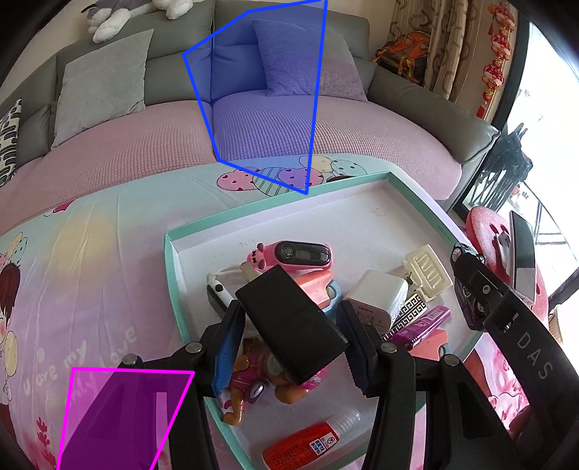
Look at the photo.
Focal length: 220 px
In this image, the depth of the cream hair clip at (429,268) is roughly 0.186 m.
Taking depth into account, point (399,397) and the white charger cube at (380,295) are 0.110 m apart.
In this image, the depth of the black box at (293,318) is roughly 0.091 m.
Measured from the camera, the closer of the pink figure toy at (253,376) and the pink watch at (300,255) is the pink figure toy.
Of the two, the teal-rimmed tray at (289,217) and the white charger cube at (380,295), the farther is the teal-rimmed tray.
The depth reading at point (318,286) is 0.164 m.
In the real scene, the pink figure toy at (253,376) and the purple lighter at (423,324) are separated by 0.141 m, point to point.
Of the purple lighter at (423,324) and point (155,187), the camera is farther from point (155,187).
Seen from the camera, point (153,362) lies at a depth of 0.070 m.
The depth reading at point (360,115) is 0.555 m.
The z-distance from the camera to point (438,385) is 0.055 m.
